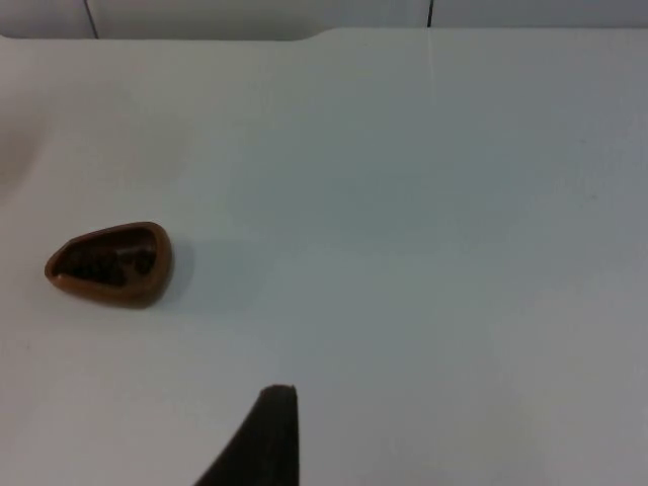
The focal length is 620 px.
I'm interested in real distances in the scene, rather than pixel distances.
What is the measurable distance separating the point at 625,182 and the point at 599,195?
31 mm

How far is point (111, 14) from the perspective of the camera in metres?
0.726

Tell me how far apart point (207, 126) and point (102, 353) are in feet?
0.869

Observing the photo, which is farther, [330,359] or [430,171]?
[430,171]

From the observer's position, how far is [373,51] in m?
0.694

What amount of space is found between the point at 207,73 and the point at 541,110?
1.151ft

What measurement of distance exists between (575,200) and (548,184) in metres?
0.028

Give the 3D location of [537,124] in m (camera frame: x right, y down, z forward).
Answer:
(0.209, -0.133, 0.606)

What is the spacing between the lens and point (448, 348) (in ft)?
1.454

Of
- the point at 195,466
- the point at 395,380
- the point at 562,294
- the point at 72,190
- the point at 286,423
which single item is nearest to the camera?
the point at 286,423

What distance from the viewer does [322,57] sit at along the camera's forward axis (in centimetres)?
68.8

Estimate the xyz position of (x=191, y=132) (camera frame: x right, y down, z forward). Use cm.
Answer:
(-12.8, -12.6, 60.7)

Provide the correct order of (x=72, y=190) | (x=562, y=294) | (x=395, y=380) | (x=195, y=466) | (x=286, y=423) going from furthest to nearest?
1. (x=72, y=190)
2. (x=562, y=294)
3. (x=395, y=380)
4. (x=195, y=466)
5. (x=286, y=423)

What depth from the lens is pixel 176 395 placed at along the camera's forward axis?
42.4cm

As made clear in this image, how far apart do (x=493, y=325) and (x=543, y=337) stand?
1.38 inches

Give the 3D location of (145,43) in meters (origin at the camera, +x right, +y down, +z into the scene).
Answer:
(-0.203, -0.250, 0.713)

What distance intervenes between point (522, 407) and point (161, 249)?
28.5cm

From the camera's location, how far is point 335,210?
1.757ft

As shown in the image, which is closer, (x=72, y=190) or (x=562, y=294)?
(x=562, y=294)

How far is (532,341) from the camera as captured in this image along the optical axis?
44.5 centimetres

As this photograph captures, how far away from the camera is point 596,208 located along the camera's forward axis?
53.1 cm

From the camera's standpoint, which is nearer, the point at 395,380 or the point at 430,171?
the point at 395,380

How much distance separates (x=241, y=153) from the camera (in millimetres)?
586
